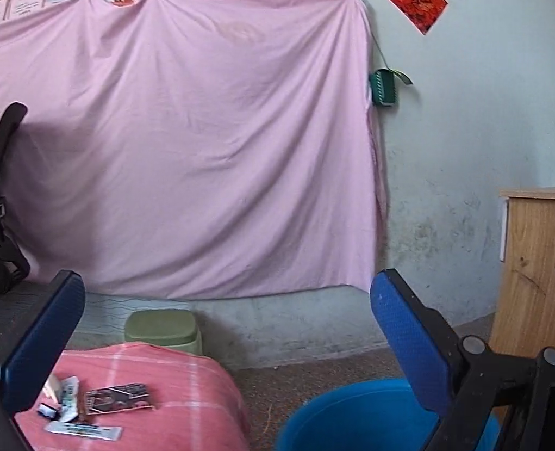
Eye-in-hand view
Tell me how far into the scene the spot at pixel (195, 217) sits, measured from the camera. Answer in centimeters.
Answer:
The camera is 108.2cm from the spot at pixel (195, 217).
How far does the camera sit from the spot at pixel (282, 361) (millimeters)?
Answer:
Maybe 1275mm.
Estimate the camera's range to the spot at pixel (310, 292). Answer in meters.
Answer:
It's roughly 1.252m from the lens.
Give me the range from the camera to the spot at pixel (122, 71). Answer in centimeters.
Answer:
Roughly 97.6cm from the viewpoint.
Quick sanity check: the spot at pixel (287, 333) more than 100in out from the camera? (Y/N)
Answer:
N
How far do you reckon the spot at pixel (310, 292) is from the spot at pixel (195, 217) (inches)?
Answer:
About 20.3in, straight-line.
